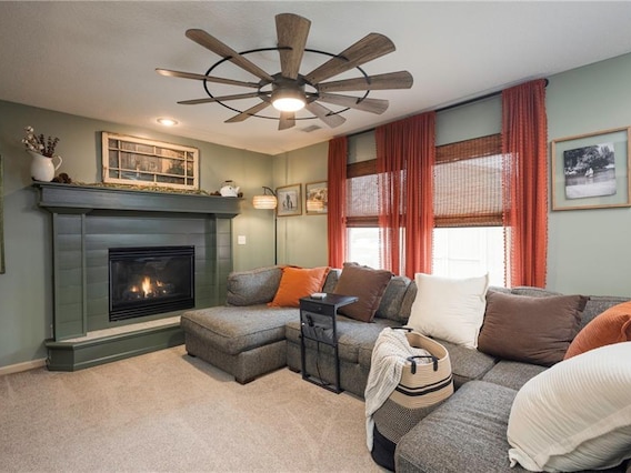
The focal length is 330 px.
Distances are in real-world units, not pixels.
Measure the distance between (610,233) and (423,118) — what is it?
6.01 ft

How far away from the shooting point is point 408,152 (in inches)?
136

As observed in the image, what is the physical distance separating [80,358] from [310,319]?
2.30m

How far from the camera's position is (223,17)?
6.10ft

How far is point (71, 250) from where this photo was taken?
3.29 meters

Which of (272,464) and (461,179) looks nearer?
(272,464)

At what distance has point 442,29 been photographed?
199cm

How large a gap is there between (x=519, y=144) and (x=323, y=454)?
8.96 ft

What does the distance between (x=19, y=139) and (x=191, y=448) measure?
10.6ft

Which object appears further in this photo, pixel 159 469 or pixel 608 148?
pixel 608 148

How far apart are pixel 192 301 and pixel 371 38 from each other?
3811mm

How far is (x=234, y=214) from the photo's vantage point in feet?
14.7

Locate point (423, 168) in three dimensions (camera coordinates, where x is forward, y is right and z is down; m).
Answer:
(3.31, 1.10, -0.69)

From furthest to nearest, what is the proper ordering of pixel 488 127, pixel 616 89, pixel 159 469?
pixel 488 127 > pixel 616 89 > pixel 159 469

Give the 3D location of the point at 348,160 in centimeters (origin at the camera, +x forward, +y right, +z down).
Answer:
(410, 41, -96)

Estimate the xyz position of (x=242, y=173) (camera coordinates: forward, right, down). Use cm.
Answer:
(479, -107, -92)

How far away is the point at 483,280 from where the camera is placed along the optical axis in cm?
251

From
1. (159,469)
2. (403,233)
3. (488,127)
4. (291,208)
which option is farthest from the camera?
(291,208)

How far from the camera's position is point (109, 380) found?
2895 millimetres

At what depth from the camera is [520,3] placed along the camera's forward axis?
69.4 inches

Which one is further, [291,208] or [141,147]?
[291,208]

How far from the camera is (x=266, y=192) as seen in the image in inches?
200

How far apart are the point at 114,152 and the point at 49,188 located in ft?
2.62
